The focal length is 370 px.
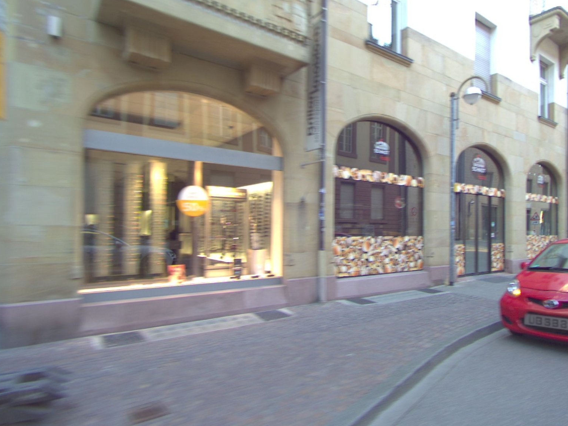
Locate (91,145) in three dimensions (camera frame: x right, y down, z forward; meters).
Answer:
(-2.57, -0.87, 5.15)

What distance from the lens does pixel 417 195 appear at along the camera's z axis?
8.98 meters

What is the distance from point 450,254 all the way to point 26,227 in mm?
8726

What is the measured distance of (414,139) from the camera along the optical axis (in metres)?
8.67

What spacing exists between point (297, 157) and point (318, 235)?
4.74ft

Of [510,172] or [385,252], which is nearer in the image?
[385,252]

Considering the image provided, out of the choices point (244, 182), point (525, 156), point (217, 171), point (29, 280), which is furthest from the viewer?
point (525, 156)

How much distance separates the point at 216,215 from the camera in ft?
33.8

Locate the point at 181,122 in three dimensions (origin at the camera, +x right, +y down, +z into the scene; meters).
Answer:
(-2.17, -1.85, 8.03)

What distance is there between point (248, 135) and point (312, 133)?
2230 mm

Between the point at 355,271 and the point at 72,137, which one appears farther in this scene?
the point at 355,271

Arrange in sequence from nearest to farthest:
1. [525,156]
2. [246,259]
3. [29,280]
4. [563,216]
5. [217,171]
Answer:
[29,280], [246,259], [217,171], [525,156], [563,216]

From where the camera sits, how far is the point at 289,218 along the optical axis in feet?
21.7

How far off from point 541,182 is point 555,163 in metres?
0.92

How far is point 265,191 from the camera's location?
7.94 metres

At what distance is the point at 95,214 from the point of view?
5508 mm

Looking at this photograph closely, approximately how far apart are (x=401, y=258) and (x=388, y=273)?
29.2 inches

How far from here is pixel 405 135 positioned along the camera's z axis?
8.61 meters

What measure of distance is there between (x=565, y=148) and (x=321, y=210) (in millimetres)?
12091

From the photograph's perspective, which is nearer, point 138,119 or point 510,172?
point 138,119

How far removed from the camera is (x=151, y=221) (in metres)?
5.96

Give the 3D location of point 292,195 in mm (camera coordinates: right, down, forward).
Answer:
(166, -301, 6602)

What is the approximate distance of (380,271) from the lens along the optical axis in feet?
26.6
